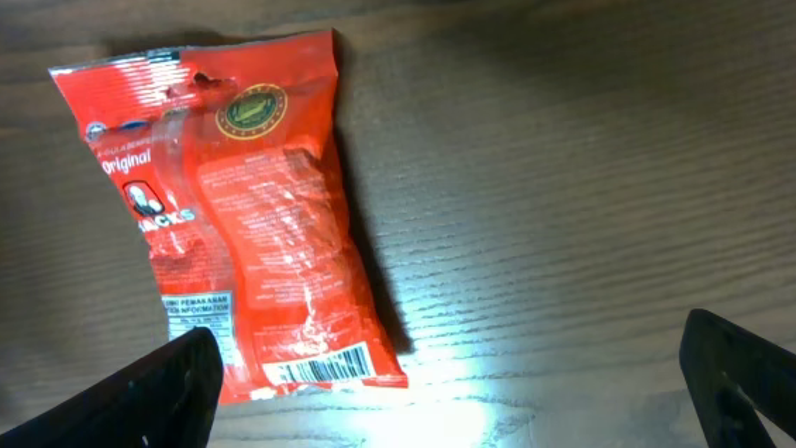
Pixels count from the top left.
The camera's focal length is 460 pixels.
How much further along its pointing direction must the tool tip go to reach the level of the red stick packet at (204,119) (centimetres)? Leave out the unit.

10.5

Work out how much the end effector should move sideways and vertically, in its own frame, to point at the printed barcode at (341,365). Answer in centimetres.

4.2 left and 7.5 down

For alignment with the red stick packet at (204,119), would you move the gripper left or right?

left

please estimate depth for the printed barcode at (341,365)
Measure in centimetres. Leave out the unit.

19.2

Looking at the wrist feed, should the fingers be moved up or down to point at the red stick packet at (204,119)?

up

